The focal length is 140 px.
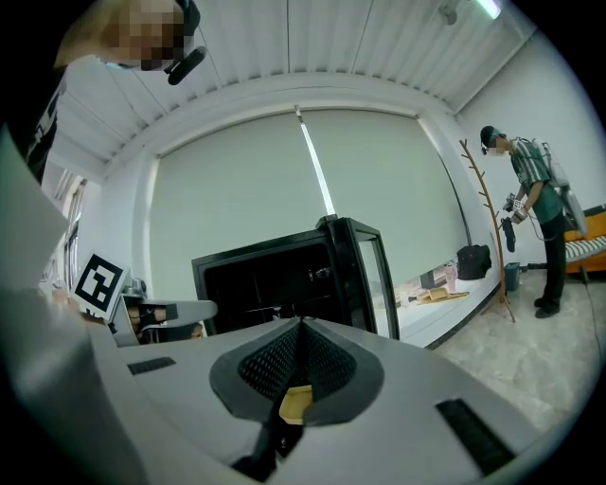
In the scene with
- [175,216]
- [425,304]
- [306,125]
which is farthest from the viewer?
[306,125]

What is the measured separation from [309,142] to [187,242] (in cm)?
138.9

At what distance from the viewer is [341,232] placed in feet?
0.869

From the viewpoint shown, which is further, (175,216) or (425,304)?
(175,216)

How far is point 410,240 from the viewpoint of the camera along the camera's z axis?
1.075 metres

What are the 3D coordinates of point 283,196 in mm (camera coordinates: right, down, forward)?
(-157, -381, 1084)

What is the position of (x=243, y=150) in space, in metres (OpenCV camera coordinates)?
(-0.554, -0.880, 1.126)

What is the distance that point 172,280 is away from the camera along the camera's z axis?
982mm

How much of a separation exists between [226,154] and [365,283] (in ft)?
4.982

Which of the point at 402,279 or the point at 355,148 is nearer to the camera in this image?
the point at 402,279

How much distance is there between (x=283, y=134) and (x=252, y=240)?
103.5cm

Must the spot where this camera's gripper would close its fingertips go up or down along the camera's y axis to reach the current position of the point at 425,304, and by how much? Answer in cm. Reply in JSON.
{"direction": "down", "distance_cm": 44.2}

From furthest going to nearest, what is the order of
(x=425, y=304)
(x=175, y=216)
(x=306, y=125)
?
(x=306, y=125)
(x=175, y=216)
(x=425, y=304)

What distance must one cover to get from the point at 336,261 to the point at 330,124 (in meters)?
1.550

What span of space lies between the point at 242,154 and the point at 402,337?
6.380ft

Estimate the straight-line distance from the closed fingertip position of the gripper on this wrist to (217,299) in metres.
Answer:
0.341

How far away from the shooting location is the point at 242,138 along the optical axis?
1.142m

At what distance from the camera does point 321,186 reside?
1099 millimetres

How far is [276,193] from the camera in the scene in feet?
3.559

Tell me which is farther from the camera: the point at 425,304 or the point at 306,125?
the point at 306,125

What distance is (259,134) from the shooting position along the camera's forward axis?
1.151 meters

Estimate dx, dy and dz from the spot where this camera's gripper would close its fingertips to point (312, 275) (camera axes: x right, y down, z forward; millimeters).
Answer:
(31, 24, 253)

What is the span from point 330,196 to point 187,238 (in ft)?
4.136

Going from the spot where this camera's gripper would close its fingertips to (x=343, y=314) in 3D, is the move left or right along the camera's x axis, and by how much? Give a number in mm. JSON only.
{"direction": "right", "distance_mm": 94}

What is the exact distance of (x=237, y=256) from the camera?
1.037 ft

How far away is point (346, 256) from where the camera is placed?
26.1cm

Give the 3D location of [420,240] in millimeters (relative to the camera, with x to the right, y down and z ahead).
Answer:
(1064, -44, 1082)
